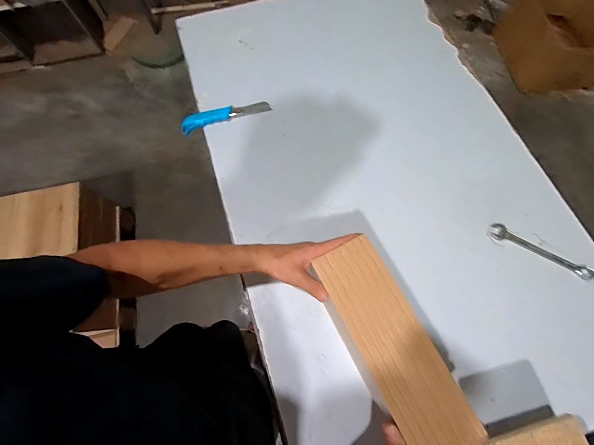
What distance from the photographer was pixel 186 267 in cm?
41.1

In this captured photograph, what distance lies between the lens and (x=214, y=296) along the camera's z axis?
1.493m

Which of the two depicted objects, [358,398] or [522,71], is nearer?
[358,398]

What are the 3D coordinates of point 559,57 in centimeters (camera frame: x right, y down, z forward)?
(169.3, -106.3, 179.4)

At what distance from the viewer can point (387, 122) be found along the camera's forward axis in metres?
0.739

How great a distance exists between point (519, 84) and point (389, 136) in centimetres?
206.0

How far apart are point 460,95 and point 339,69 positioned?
1.055ft

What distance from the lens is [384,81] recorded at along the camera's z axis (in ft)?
2.419

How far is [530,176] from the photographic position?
0.637 meters

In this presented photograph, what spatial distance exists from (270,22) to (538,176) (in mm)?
772

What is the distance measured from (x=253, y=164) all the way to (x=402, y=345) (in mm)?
503

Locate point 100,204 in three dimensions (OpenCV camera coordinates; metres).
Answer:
(-0.859, -0.080, 1.220)

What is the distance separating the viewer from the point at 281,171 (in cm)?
71.7

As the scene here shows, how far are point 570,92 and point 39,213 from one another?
320.9cm

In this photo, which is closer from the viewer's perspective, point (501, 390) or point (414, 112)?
point (501, 390)

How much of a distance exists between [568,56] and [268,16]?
211.9cm

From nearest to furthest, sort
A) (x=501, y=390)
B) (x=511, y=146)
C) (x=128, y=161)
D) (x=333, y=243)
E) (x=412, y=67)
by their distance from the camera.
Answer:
(x=333, y=243) → (x=501, y=390) → (x=511, y=146) → (x=412, y=67) → (x=128, y=161)

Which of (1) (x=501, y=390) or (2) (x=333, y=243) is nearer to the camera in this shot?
(2) (x=333, y=243)

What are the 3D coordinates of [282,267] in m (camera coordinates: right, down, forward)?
(-0.022, 0.069, 0.424)

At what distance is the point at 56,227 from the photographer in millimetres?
1169

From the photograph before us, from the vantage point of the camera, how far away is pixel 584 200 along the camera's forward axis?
1837 millimetres

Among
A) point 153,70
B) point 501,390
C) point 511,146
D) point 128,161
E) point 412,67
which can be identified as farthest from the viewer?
point 153,70

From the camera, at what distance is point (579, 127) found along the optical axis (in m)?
1.827
